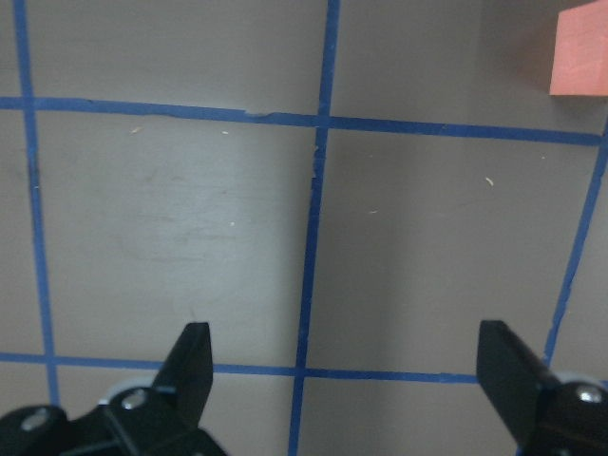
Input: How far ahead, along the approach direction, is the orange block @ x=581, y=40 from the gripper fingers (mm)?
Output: 195 mm
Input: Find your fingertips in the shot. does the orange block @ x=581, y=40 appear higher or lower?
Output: higher
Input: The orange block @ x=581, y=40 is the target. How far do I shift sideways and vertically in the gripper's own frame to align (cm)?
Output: right by 17.9 cm, then up by 13.7 cm
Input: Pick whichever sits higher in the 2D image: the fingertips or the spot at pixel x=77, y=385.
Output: the fingertips
